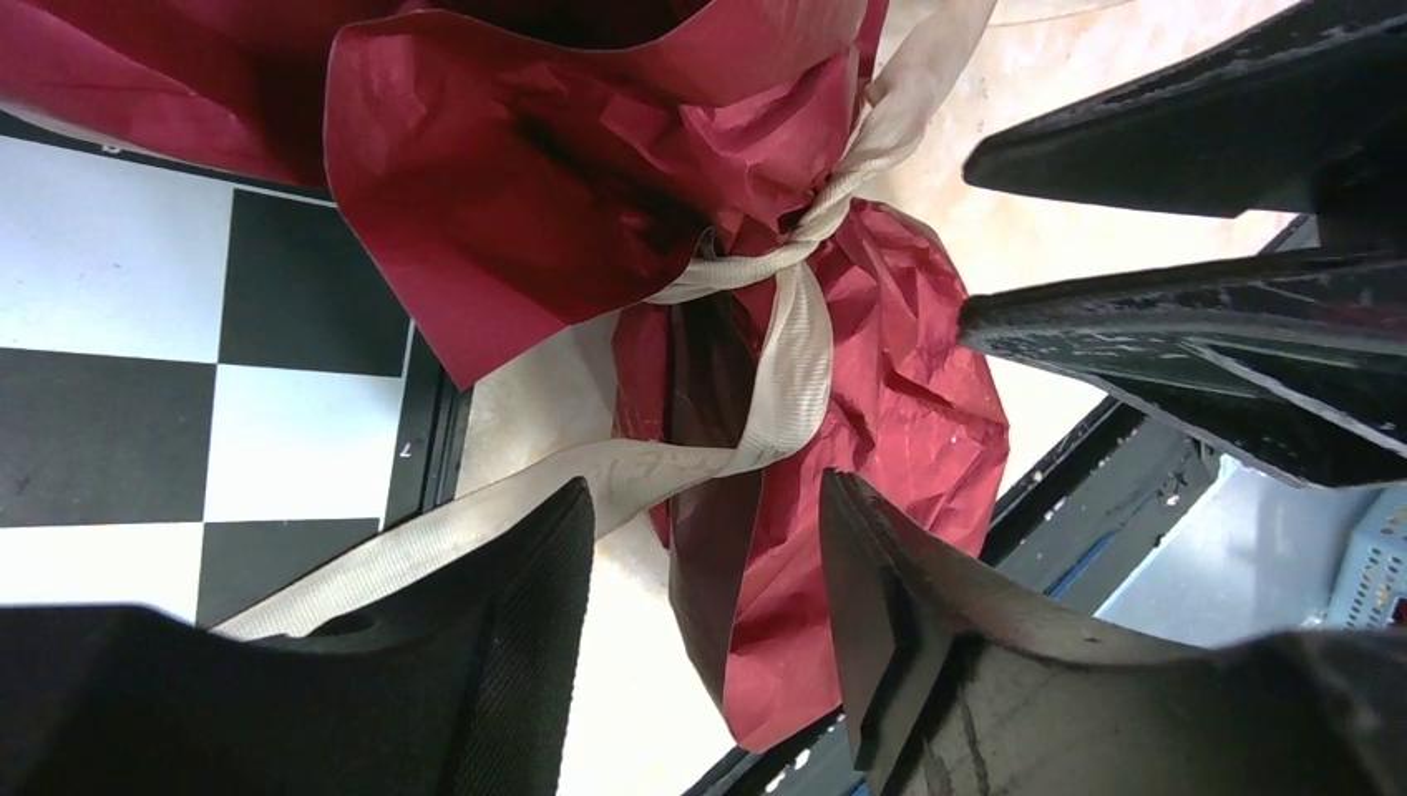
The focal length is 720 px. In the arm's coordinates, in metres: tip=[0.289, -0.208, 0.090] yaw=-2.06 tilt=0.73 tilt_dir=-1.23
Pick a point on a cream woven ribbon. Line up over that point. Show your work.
Cream woven ribbon: pixel (637, 473)
Spot straight below the gripper: (655, 445)
Gap right in the picture: about -0.013 m
Gap up in the picture: about 0.003 m
Picture right, in the arm's axes = (cos(yaw), sin(yaw)) = (cos(-2.06), sin(-2.06)) = (-0.470, -0.883)
Picture up, in the arm's axes = (-sin(yaw), cos(yaw)) = (0.883, -0.470)
Move = gap right * picture right + gap up * picture up = -0.013 * (-0.470, -0.883) + 0.003 * (0.883, -0.470) = (0.009, 0.010) m
Goal = tip + move = (0.289, -0.208) + (0.009, 0.010) = (0.298, -0.198) m
Distance to move = sqrt(0.009^2 + 0.010^2) = 0.013 m
Lined up before moving (within 0.02 m)? 0.013 < 0.02, so yes
